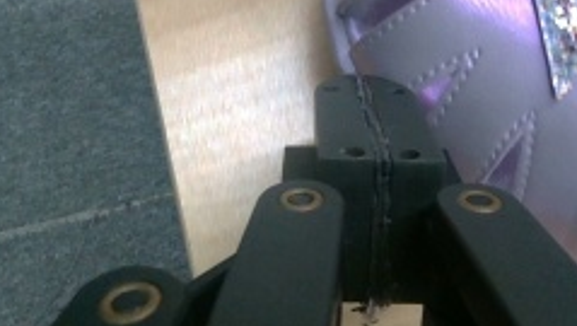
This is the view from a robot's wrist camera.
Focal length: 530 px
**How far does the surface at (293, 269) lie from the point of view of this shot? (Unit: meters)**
0.06

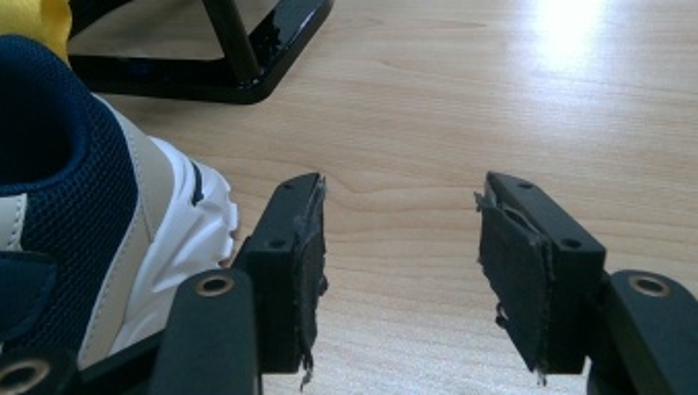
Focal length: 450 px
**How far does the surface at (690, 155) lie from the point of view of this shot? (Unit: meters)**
0.19

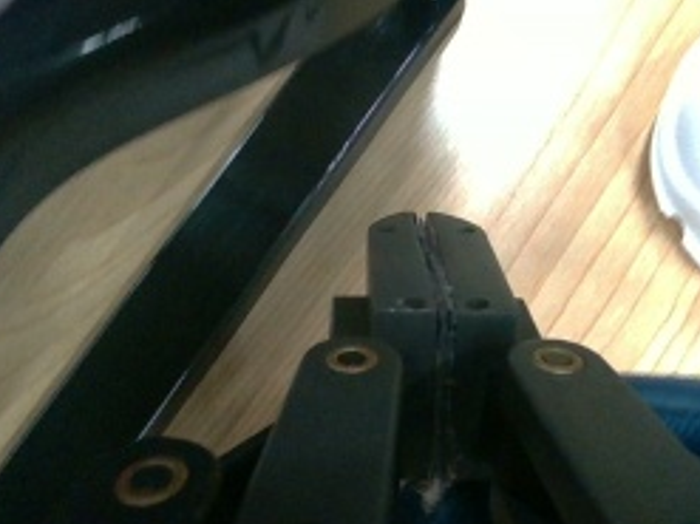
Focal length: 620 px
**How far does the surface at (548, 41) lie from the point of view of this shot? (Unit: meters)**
0.19

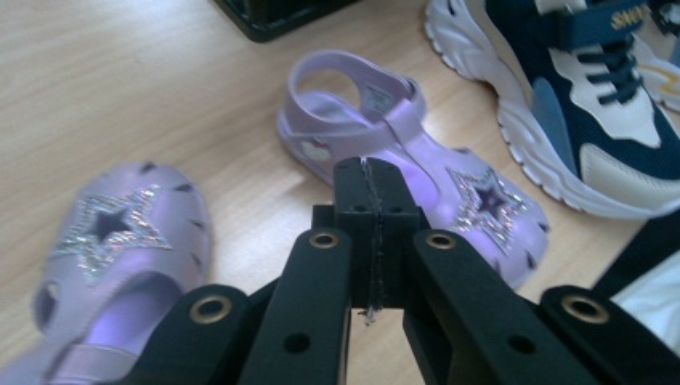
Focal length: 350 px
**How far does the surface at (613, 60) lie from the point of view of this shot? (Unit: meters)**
0.20

